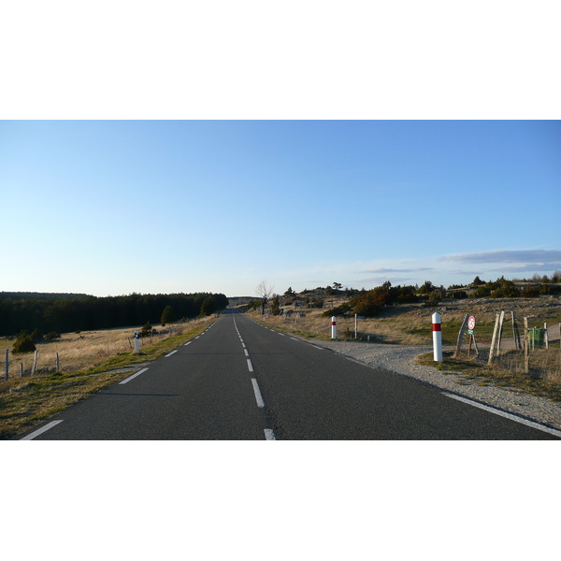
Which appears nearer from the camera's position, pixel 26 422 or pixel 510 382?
pixel 26 422

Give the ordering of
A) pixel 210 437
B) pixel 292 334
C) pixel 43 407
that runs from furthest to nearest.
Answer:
pixel 292 334
pixel 43 407
pixel 210 437

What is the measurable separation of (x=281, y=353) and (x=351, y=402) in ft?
25.1

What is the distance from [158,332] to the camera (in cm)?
3775

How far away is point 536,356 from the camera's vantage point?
36.5 feet

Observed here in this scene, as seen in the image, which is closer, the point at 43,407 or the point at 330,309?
the point at 43,407

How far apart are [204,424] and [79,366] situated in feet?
40.2

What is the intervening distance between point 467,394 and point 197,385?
5090 mm

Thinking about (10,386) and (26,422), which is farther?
(10,386)

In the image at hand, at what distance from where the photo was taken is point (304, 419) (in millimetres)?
5125

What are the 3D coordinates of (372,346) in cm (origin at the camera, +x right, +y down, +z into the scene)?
(364, 261, 1513)

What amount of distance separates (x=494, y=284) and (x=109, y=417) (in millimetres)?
50348

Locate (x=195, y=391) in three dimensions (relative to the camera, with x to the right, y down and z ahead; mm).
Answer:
(-1628, 2131, 7363)

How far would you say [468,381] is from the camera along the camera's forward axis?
7.38m

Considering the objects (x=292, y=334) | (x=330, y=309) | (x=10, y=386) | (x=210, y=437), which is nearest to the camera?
(x=210, y=437)

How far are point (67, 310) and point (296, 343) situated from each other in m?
77.1

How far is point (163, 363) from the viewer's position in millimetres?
12109

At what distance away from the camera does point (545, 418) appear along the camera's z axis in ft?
15.7

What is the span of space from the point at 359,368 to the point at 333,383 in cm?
212

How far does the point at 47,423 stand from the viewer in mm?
5516

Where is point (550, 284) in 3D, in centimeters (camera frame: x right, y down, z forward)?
(3050, 48, 4328)

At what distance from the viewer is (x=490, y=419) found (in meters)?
4.80

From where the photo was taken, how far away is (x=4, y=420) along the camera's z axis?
5.77 m
